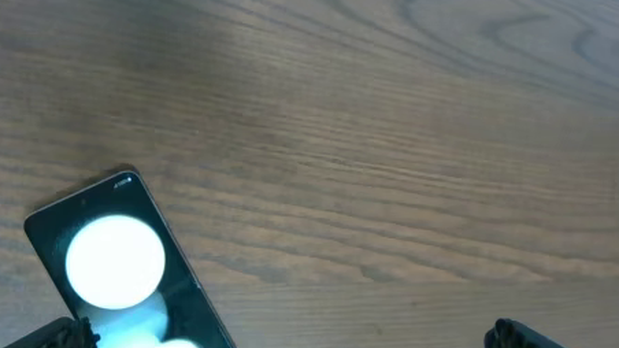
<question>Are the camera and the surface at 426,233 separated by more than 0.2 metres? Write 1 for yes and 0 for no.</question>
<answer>1</answer>
